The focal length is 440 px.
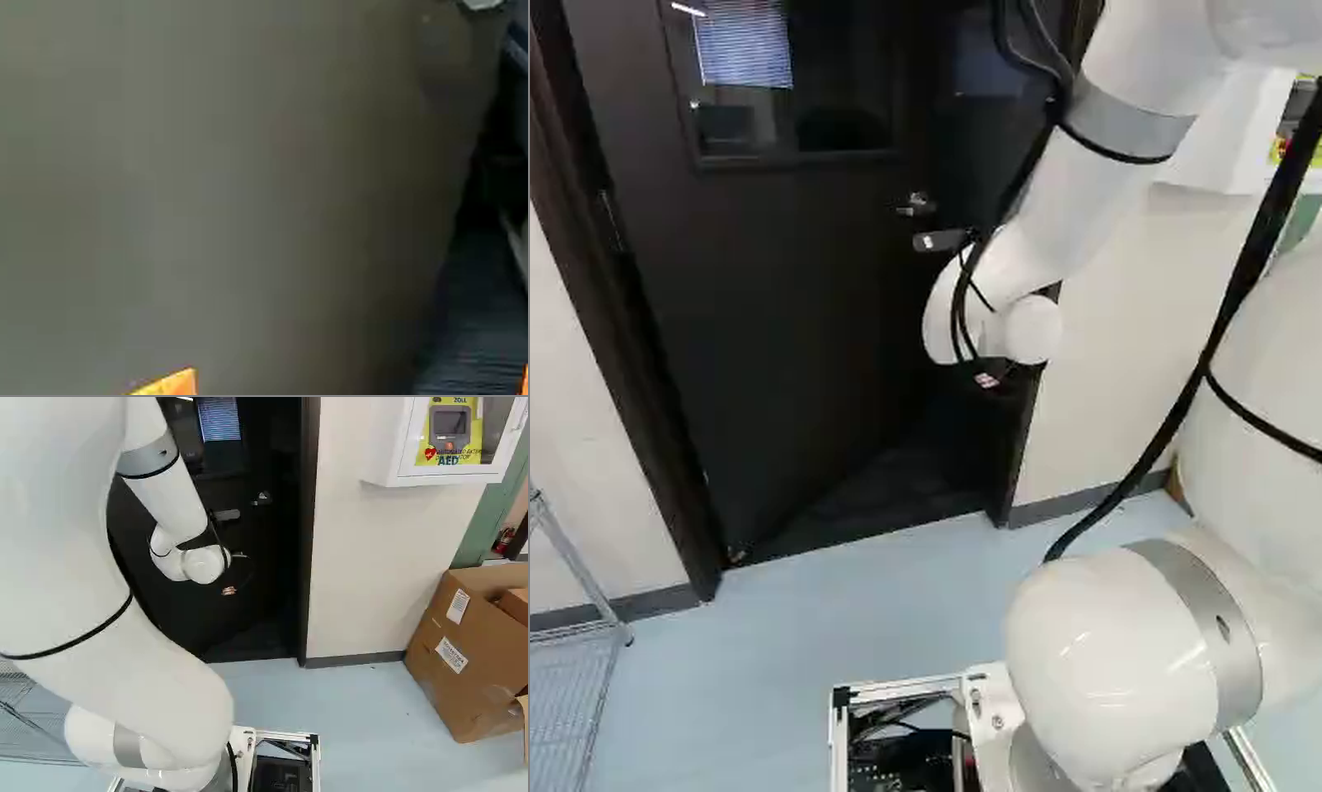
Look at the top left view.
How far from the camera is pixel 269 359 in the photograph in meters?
0.798

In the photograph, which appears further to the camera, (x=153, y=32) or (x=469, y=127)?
(x=469, y=127)

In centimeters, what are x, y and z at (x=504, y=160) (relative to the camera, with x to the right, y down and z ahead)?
(114.8, -18.8, 198.6)

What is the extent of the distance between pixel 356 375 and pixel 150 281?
57.3 cm

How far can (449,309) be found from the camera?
1393mm

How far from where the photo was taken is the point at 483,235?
1.747 metres

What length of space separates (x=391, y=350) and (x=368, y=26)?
2.325ft

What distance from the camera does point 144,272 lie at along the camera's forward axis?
61.4 centimetres

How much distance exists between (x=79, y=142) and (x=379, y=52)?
0.375m

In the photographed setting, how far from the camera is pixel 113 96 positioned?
1.664 ft

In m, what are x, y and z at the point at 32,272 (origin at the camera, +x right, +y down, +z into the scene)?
(-0.265, 0.092, 0.558)

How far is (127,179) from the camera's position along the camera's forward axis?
0.551 meters

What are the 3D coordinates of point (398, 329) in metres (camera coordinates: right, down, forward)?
(0.305, 0.299, 0.935)

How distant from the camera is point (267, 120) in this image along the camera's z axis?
1.902 ft

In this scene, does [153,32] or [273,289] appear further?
[273,289]

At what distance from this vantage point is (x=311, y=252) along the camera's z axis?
0.713 meters

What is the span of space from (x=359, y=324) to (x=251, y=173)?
440 mm

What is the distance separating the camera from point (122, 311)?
0.628 metres

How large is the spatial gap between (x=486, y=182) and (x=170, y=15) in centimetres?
186.4

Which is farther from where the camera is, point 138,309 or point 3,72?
point 138,309

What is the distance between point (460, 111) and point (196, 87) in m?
0.421
